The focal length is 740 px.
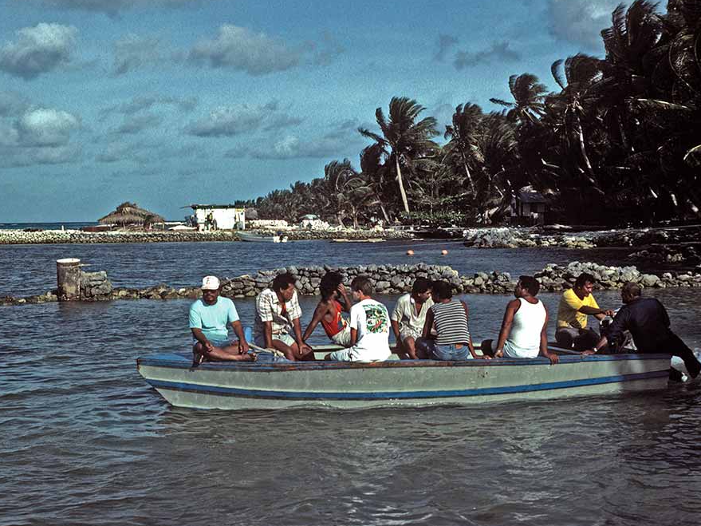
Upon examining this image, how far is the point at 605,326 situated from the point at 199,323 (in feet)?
19.8

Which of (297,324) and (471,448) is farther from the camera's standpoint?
(297,324)

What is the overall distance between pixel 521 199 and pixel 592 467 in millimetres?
68687

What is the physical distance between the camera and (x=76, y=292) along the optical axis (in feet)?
83.0

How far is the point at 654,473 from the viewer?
7541mm

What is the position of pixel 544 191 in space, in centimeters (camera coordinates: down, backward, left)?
(-640, -6631, -1729)

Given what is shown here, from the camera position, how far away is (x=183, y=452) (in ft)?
27.9

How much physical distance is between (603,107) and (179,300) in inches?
1486

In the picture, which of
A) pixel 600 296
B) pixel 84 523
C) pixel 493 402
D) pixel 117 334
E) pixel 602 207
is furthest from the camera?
pixel 602 207

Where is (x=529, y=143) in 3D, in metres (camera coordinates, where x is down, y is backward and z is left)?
(-10.23, -63.58, -15.35)

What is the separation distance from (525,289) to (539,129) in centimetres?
5608

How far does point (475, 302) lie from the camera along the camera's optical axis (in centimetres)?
2322

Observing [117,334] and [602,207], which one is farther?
[602,207]

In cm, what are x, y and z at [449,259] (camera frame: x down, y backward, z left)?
(-20, -4581, -610)

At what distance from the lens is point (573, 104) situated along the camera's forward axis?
185 feet

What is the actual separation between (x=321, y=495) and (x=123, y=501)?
6.18 feet

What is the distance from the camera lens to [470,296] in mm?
24831

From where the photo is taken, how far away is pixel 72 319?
20659 millimetres

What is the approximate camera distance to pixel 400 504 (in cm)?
686

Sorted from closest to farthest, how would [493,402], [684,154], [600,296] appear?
[493,402], [600,296], [684,154]

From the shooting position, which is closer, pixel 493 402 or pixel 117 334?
pixel 493 402

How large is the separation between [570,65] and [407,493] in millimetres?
56087

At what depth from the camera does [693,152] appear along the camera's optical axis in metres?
33.4
